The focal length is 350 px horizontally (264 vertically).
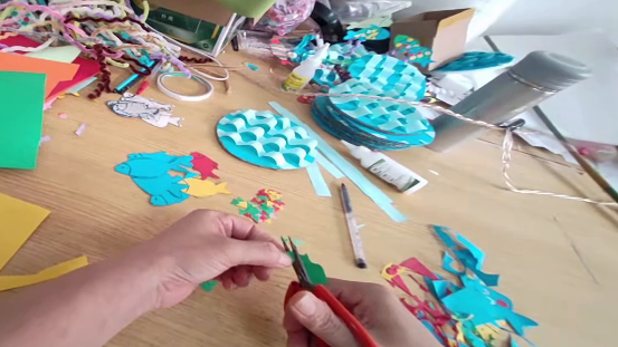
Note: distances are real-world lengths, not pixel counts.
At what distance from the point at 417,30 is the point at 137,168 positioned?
0.688 m

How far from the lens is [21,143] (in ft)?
0.930

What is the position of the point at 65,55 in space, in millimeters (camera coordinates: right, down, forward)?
(-332, -224, 400)

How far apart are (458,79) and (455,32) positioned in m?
0.130

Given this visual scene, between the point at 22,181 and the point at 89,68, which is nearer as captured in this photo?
the point at 22,181

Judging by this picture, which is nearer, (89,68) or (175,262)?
(175,262)

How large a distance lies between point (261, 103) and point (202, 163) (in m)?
0.204

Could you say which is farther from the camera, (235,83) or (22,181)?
(235,83)

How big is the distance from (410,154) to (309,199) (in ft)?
0.838

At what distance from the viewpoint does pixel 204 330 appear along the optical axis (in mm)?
290

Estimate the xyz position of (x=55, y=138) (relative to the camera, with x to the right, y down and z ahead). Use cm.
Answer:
(-27.3, -4.7, 32.3)

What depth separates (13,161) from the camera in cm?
27.3

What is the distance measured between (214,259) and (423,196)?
390 millimetres

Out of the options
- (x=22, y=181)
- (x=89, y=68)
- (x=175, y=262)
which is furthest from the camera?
(x=89, y=68)

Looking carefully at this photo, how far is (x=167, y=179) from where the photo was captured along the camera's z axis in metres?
0.368

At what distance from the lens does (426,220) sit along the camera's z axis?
0.528 metres

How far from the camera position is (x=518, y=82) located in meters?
0.576

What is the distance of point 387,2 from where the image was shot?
2.958ft

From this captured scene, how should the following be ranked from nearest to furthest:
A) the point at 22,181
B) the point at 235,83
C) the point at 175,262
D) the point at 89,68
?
the point at 175,262 → the point at 22,181 → the point at 89,68 → the point at 235,83

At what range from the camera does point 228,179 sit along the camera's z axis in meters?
0.411

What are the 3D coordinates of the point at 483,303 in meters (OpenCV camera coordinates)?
(0.150, 0.163, 0.462)

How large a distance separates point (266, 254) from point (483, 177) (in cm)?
51.3

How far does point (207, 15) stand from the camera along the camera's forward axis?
1.706 ft
